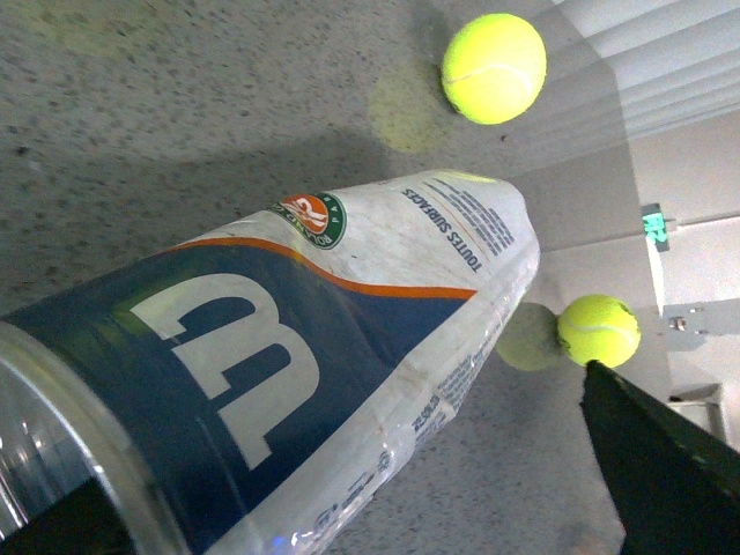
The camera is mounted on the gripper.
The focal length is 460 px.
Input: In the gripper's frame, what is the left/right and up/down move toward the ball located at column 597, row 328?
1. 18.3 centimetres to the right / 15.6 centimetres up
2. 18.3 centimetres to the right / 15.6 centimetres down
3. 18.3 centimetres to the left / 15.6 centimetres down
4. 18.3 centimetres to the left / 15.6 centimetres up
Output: 2
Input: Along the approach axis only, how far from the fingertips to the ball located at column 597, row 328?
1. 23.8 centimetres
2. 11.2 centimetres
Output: 1
